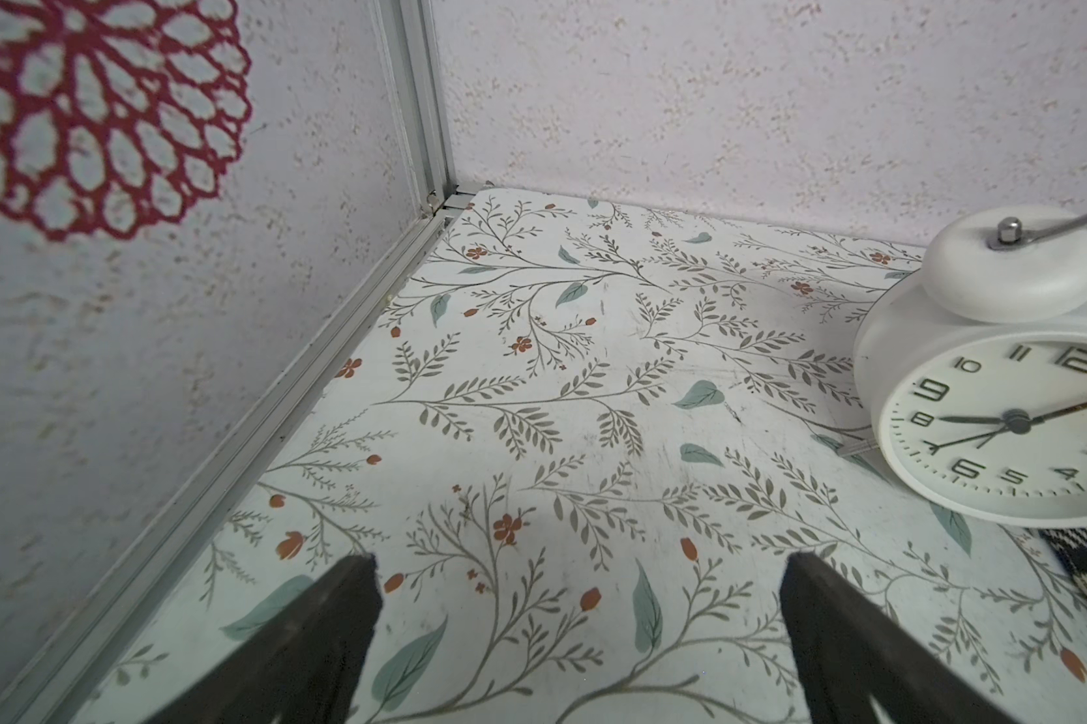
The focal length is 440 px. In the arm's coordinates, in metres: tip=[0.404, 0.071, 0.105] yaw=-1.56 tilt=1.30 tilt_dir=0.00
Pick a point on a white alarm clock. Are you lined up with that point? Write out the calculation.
White alarm clock: pixel (1037, 408)
Spot straight below the gripper: (579, 685)
Error right in the image ≈ 0.180 m
Error up in the image ≈ 0.072 m
Image right, in the arm's axes = (cos(yaw), sin(yaw)) = (cos(-1.56), sin(-1.56)) = (0.011, -1.000)
Image up, in the arm's axes = (-sin(yaw), cos(yaw)) = (1.000, 0.011)
Move = error right · image right + error up · image up = 0.180 · (0.011, -1.000) + 0.072 · (1.000, 0.011) = (0.074, -0.179) m
New position = tip + move = (0.404, 0.071) + (0.074, -0.179) = (0.478, -0.108) m
Length of the move = √(0.074² + (-0.179)²) = 0.194 m
Lined up (within 0.02 m)? 0.194 ≥ 0.02, so no
